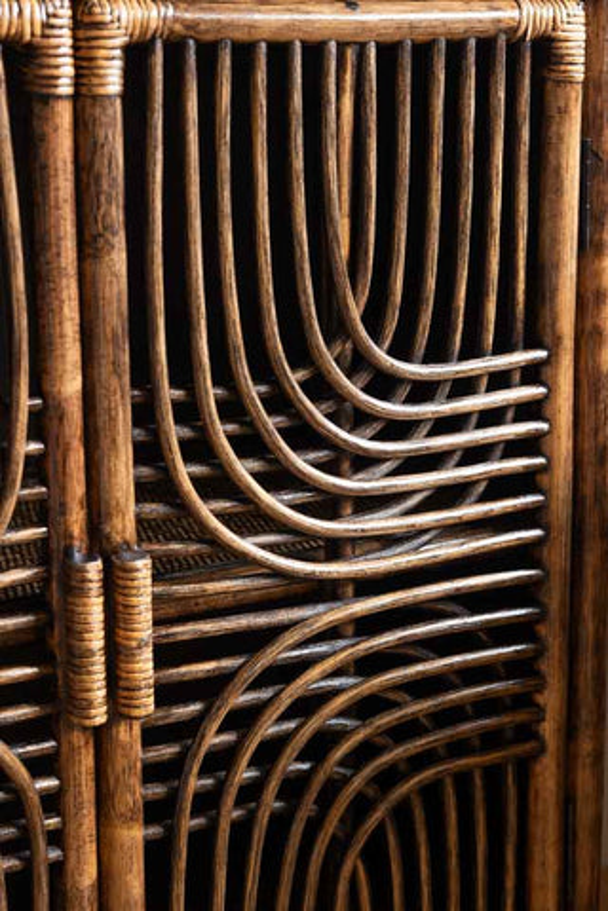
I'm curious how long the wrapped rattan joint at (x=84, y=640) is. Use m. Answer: ~0.12 metres
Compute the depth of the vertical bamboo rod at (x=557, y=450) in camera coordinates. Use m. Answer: ~1.78 metres
